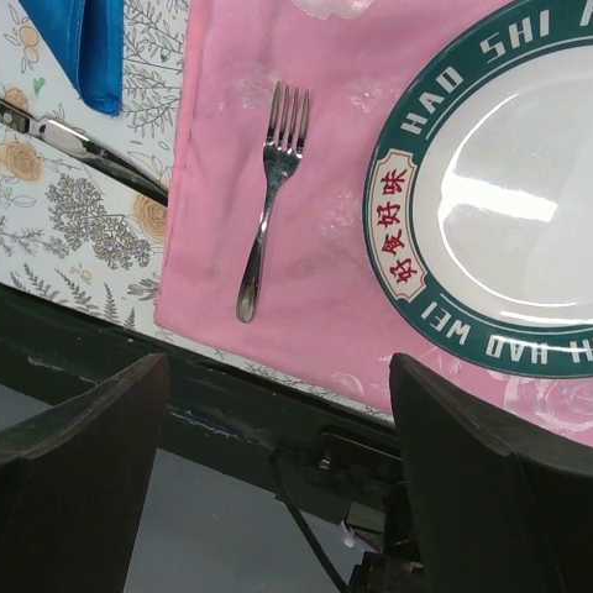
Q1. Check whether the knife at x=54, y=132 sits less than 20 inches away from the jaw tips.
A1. yes

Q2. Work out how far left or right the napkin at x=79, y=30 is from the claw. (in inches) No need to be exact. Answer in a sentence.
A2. The off-center distance of the napkin at x=79, y=30 from the gripper centerline is 4 inches left.

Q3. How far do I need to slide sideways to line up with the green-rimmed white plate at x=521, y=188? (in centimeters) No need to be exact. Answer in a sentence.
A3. With respect to the gripper tips, the lateral displacement of the green-rimmed white plate at x=521, y=188 is 13 centimeters right.

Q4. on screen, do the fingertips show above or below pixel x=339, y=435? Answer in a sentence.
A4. In the photo, the fingertips are above pixel x=339, y=435.

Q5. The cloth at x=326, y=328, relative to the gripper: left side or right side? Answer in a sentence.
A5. To bring the tool in line with the cloth at x=326, y=328, nudge it right.

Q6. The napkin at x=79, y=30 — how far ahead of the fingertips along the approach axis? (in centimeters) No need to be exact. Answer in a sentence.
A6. Looking down the gripper's axis, the fingertips are behind the napkin at x=79, y=30 by 21 centimeters.

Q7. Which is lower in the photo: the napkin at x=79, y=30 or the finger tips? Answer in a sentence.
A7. In the photo, the finger tips appear lower than the napkin at x=79, y=30.

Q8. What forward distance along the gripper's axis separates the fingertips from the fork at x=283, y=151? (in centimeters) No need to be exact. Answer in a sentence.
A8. The approach-axis offset between the TCP and the fork at x=283, y=151 is 16 centimeters.

